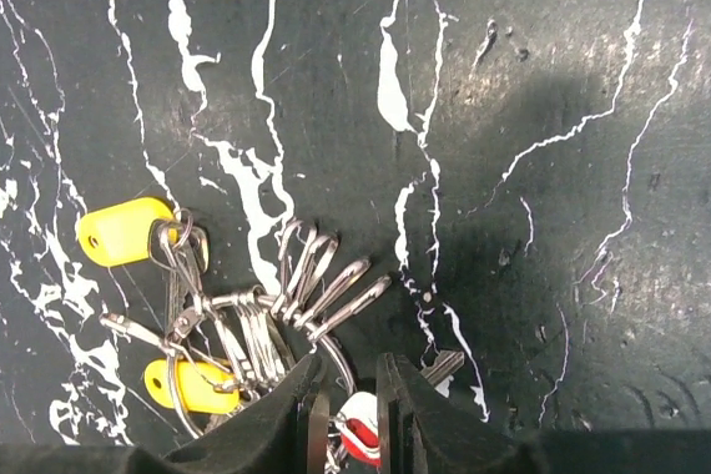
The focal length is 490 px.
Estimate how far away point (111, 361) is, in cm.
22.0
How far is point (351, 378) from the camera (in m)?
0.179
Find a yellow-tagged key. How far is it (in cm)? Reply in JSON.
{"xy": [115, 231], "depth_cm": 19.0}
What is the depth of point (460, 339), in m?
0.163
